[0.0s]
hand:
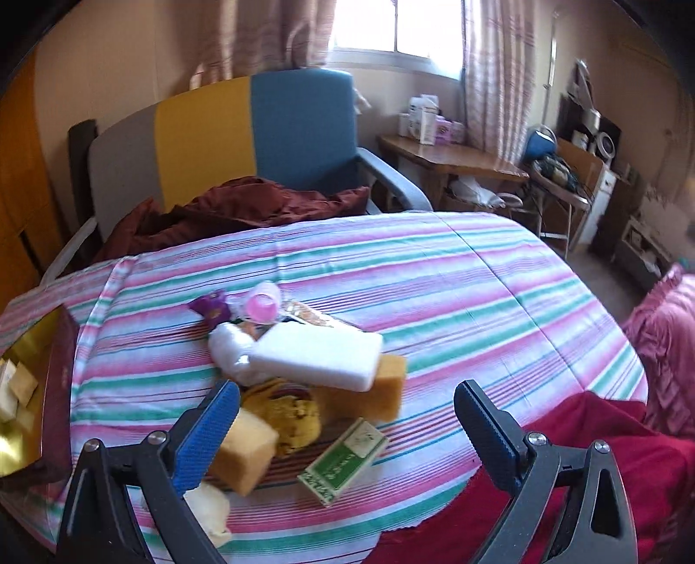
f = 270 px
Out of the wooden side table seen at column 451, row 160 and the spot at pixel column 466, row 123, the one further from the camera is the spot at pixel column 466, row 123.
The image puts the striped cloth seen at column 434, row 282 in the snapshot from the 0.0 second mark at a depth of 368 mm.
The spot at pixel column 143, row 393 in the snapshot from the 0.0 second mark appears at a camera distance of 228 mm.
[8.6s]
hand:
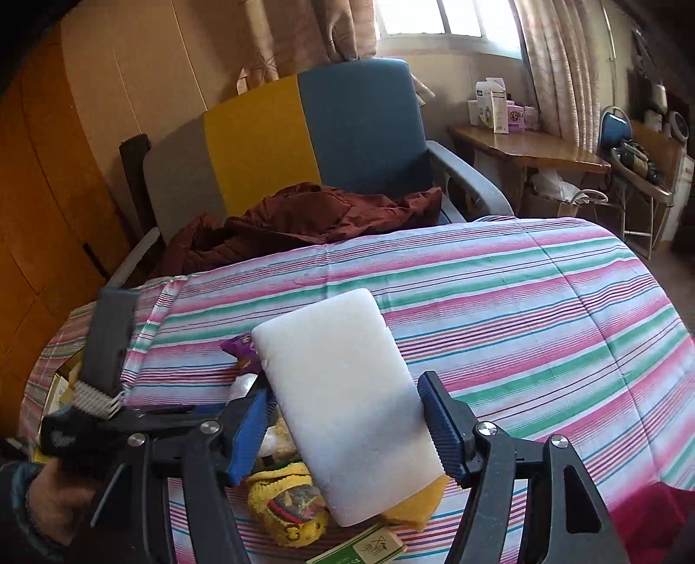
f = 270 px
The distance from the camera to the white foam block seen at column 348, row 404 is 103 mm.
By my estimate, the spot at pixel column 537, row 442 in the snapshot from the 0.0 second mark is 60 mm from the camera.
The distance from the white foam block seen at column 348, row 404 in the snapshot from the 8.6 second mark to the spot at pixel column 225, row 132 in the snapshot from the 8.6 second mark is 1005 mm.
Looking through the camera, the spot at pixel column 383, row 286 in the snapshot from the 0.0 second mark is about 361 mm away.
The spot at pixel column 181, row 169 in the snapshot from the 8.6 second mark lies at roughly 803 mm from the camera.
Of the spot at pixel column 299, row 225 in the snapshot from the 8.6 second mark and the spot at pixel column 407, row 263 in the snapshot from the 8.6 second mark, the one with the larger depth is the spot at pixel column 299, row 225 in the snapshot from the 8.6 second mark.
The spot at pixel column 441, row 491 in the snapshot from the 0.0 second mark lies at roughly 175 mm from the camera.
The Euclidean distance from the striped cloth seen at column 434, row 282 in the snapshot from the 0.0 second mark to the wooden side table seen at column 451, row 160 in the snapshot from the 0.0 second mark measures 723 mm.
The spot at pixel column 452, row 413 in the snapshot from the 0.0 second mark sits 230 mm from the camera.
